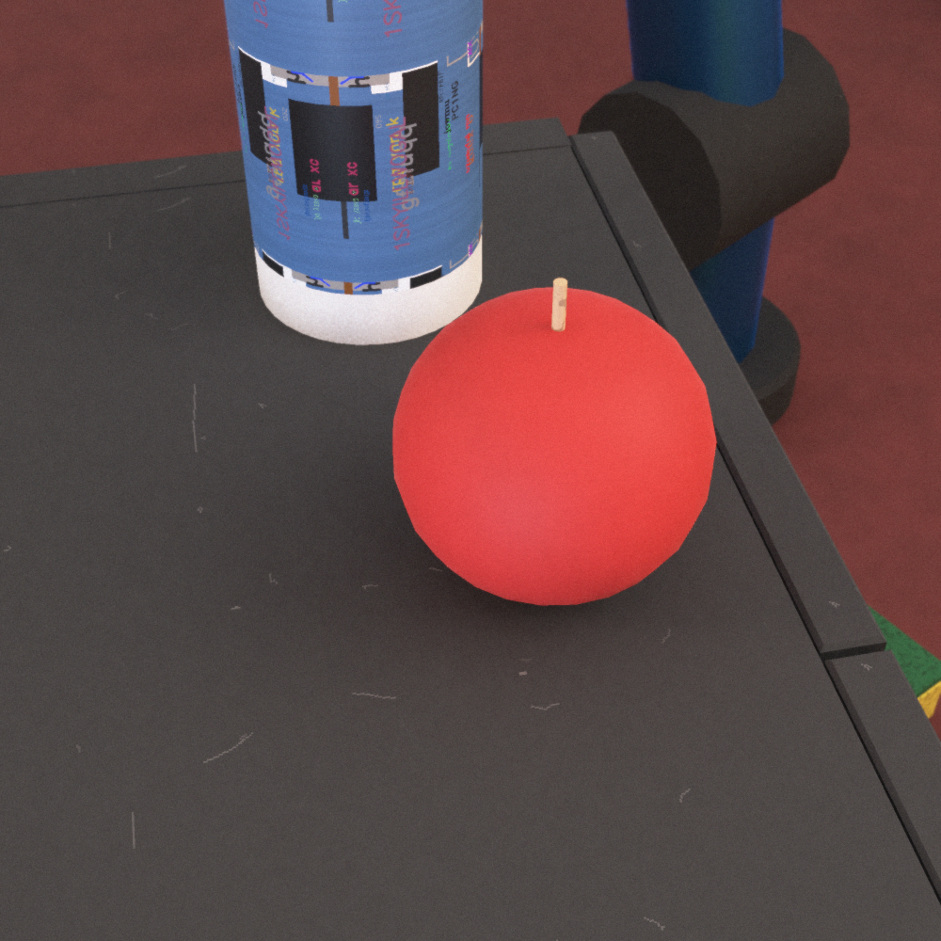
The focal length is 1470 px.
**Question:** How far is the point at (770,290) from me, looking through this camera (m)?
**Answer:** 0.934

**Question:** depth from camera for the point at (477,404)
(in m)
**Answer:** 0.263

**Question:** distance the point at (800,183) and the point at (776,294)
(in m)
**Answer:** 0.187

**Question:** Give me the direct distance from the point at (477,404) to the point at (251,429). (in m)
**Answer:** 0.090

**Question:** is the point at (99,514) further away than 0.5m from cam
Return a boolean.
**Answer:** False

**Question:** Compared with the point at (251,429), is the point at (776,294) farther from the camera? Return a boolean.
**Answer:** True

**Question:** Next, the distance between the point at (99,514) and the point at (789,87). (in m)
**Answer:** 0.516

